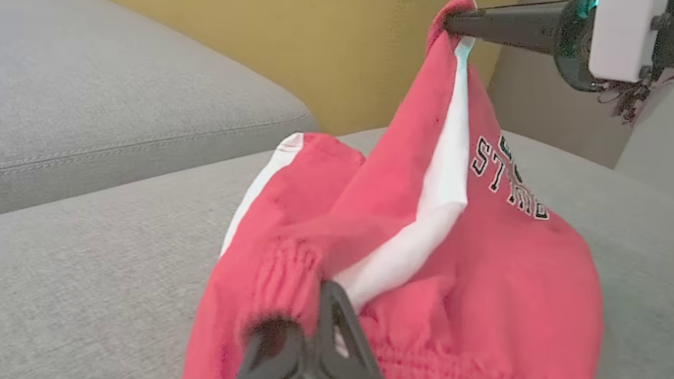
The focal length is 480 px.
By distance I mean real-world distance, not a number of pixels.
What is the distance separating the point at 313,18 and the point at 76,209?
1.747ft

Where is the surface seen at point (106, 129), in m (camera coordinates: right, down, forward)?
(-0.228, -0.060, 0.472)

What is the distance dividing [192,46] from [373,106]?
1.001 ft

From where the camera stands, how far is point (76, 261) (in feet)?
0.751

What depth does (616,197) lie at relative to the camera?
45.2 cm

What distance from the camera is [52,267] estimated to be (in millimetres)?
222

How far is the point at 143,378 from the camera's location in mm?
174

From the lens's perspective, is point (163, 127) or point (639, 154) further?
point (639, 154)

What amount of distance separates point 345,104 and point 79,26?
0.401 meters

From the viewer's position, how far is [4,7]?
746 millimetres

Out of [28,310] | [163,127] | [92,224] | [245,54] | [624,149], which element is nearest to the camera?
[28,310]

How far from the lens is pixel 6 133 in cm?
42.0

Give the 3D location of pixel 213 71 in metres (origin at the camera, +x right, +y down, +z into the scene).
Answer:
(-0.163, -0.154, 0.647)

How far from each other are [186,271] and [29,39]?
0.533 metres

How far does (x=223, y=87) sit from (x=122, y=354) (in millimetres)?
463

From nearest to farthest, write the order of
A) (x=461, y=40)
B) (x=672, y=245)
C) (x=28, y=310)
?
(x=28, y=310) → (x=461, y=40) → (x=672, y=245)

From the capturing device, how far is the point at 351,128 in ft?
2.378

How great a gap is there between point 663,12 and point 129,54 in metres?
0.578

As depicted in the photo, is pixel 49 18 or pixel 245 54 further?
pixel 245 54

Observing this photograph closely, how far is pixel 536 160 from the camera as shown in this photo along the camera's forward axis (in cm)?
50.7

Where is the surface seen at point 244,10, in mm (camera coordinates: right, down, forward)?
(-154, -293, 827)

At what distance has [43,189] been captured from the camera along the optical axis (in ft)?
1.361

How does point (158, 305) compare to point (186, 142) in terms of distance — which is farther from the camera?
point (186, 142)
